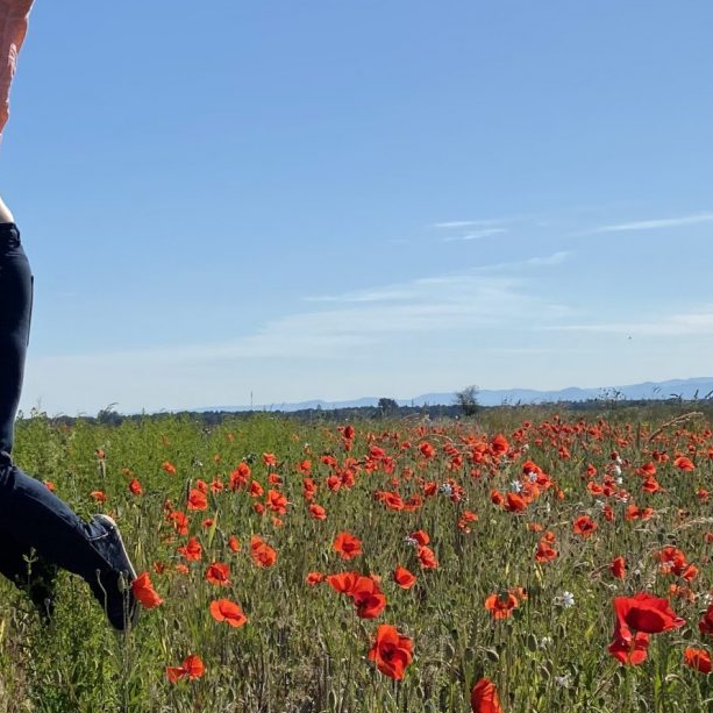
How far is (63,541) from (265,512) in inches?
76.2

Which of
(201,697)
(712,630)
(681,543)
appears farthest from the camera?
(681,543)

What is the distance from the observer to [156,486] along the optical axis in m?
7.16

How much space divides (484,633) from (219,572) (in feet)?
2.47

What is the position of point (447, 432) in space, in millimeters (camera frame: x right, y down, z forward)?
(962, 818, 13146)

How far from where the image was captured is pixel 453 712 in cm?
277

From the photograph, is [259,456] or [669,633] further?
[259,456]

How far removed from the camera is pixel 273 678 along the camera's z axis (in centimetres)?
313

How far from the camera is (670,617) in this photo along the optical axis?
209cm

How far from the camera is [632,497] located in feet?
20.9

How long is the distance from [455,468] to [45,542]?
349 cm

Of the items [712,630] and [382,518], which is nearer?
[712,630]

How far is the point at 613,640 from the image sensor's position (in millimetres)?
2272

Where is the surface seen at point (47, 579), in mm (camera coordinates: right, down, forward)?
(-825, 596, 3172)

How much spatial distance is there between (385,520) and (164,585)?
217 cm

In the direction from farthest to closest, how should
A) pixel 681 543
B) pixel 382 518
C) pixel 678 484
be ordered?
pixel 678 484 > pixel 382 518 > pixel 681 543

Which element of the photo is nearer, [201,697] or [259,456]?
[201,697]

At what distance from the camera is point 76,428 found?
944 cm

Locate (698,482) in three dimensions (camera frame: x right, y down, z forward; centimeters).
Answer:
(186, 69, 680)

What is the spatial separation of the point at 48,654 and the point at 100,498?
11.2 feet

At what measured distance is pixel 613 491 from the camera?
5056 millimetres

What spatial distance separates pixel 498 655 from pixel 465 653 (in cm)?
47

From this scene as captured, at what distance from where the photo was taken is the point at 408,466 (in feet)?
24.8
